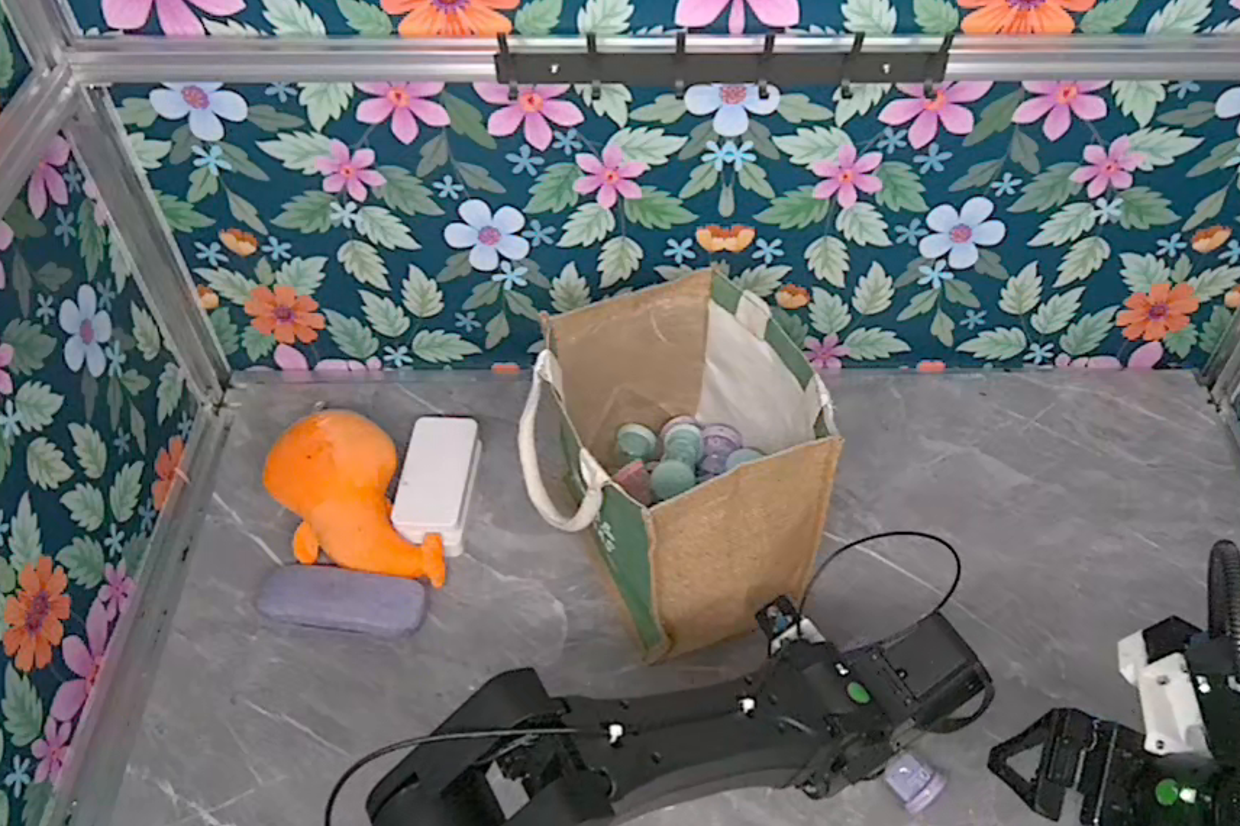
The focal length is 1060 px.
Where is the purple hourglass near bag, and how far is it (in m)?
(720, 438), 1.069 m
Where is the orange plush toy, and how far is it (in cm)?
(332, 471), 104.1 cm
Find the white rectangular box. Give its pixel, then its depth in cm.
(438, 467), 108.9 cm
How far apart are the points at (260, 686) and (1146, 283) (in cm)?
101.1
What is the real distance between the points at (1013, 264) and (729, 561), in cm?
50.9
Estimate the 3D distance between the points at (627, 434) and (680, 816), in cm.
40.4
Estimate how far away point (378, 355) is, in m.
1.25
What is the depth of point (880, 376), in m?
1.23
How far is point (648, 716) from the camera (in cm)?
55.8
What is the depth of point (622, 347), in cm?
100.0
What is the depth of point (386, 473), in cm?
107.5
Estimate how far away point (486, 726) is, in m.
0.52
